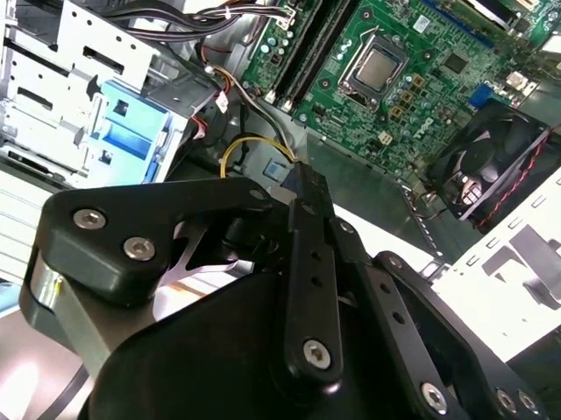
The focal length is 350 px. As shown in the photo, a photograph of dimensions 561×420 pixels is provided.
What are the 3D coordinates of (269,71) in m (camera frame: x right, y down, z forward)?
(-0.010, -0.144, 0.366)

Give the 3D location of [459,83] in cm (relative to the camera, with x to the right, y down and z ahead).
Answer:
(18.9, -13.0, 36.1)

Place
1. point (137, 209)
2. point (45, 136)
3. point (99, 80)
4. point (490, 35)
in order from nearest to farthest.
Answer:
point (137, 209)
point (99, 80)
point (45, 136)
point (490, 35)

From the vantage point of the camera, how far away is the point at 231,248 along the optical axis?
11.9cm

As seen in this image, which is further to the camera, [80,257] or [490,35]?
[490,35]

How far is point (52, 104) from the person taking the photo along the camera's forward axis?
25.2 cm

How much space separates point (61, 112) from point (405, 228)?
29.9 centimetres

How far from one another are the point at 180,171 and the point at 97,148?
0.149 meters

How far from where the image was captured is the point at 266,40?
0.353 meters

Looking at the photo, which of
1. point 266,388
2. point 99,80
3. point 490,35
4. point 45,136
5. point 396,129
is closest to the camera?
point 266,388

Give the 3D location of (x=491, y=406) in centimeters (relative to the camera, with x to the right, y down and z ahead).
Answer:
(4.8, 4.5, 7.8)

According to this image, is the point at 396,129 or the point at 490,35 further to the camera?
the point at 396,129

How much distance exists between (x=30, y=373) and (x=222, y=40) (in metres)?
0.432

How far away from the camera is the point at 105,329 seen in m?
0.068

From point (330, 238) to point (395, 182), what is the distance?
330 millimetres

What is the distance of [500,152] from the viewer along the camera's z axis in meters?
0.281

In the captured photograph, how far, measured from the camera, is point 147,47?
0.227 metres

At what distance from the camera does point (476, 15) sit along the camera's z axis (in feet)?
0.881

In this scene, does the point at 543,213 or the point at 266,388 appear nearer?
the point at 266,388

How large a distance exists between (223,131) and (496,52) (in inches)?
11.82

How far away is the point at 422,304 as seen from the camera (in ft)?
0.351

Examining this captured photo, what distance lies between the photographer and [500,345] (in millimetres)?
573

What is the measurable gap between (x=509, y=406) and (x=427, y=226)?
0.289 meters
